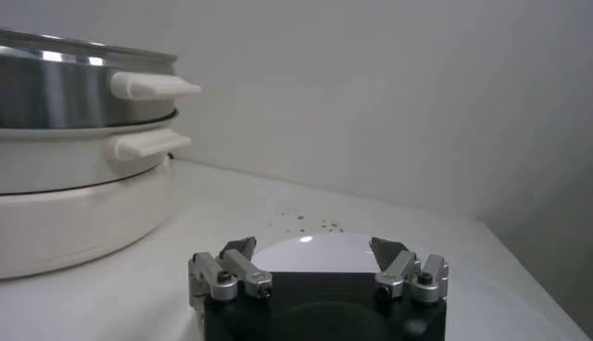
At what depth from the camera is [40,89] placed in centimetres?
24.2

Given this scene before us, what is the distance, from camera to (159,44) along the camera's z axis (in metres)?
0.62

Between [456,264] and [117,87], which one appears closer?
[117,87]

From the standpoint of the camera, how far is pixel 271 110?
2.027ft

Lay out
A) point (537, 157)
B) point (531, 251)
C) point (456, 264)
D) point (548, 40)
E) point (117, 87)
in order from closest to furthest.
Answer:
point (117, 87) < point (456, 264) < point (548, 40) < point (537, 157) < point (531, 251)

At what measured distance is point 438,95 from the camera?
547 millimetres

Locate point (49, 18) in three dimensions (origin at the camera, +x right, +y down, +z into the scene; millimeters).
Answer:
(-543, -333, 654)

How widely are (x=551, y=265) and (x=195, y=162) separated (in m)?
0.76

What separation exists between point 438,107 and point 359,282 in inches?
19.02

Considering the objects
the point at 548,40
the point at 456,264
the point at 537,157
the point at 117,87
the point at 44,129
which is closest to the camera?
the point at 44,129

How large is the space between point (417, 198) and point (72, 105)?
56.5 cm

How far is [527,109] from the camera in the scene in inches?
20.59

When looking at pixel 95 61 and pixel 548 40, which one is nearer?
pixel 95 61

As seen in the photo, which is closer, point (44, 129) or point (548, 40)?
point (44, 129)

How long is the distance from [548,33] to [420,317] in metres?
0.57

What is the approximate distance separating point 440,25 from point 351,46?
153 mm

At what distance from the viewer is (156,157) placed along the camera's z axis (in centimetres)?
36.9

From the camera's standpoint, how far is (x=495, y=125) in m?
0.54

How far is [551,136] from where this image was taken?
1.728 feet

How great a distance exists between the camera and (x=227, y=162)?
669 millimetres

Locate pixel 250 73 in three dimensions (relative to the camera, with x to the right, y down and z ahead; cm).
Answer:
(-9.9, -19.6, 60.6)

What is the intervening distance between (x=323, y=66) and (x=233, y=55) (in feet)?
0.60

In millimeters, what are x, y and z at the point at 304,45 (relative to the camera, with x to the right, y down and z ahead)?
(8, -238, 572)
